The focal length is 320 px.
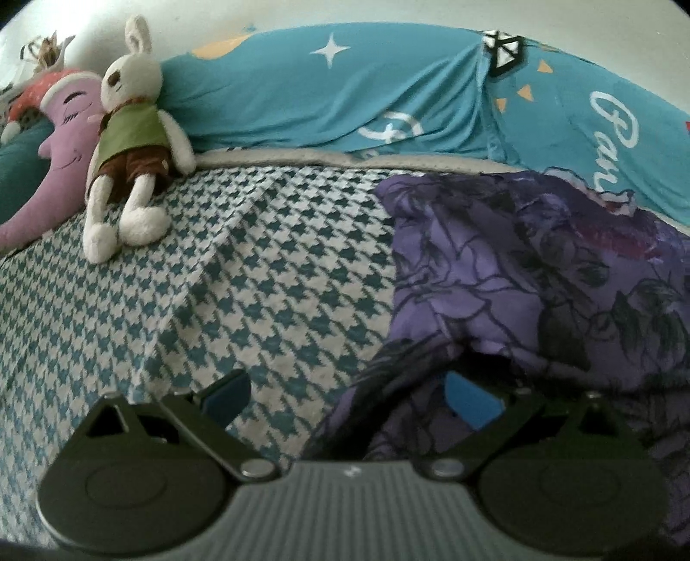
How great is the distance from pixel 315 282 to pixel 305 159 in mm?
205

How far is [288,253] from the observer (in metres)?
0.26

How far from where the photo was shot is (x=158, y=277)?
25.2 cm

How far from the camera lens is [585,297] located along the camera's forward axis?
191mm

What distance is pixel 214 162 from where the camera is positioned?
0.38 metres

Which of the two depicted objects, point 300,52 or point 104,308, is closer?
point 104,308

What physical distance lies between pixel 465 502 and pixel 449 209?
198 mm

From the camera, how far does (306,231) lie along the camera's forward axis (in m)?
0.27

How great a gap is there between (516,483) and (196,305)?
230mm

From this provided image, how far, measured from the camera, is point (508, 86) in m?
0.28

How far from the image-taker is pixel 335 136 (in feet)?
1.20

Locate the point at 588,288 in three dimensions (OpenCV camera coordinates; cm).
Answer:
(17.8, -0.7, 19.5)

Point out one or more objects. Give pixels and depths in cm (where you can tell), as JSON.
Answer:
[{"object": "purple floral garment", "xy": [538, 281], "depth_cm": 19.3}, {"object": "white rabbit toy", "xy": [129, 143], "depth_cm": 30.0}, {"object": "purple moon pillow", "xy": [51, 172]}, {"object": "houndstooth bed cover", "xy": [215, 281], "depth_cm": 23.9}]

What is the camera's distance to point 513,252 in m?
0.20

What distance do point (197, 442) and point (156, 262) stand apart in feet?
0.84

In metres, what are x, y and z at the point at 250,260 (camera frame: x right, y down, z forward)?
(-0.084, -0.030, 0.256)

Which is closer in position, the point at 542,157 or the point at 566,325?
the point at 566,325

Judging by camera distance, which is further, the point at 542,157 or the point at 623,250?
the point at 542,157
